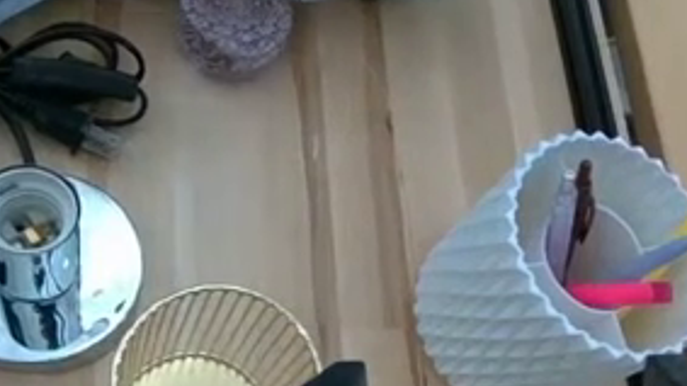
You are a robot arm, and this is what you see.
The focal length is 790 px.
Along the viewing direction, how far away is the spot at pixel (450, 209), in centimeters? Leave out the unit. 48
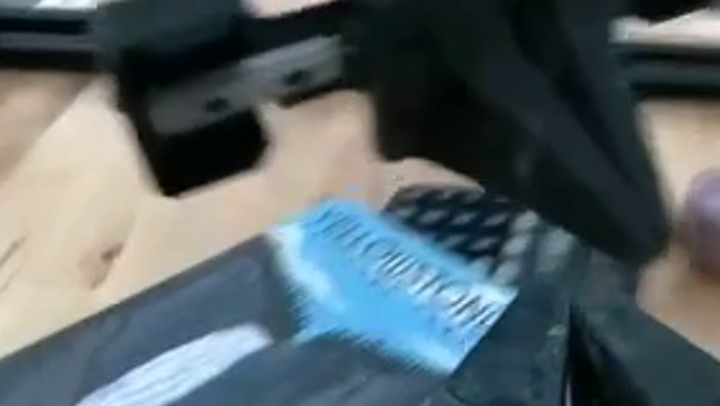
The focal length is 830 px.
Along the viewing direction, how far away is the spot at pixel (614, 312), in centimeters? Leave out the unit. 9
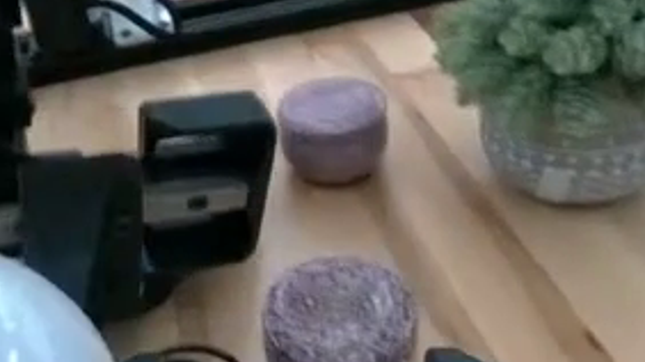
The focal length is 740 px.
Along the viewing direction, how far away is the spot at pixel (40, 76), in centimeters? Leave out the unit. 56
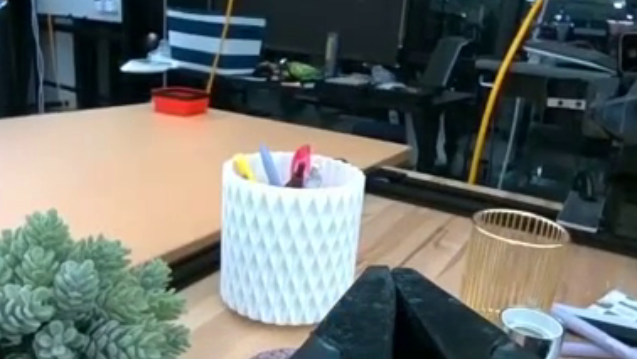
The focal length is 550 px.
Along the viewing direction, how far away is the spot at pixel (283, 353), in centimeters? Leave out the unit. 34
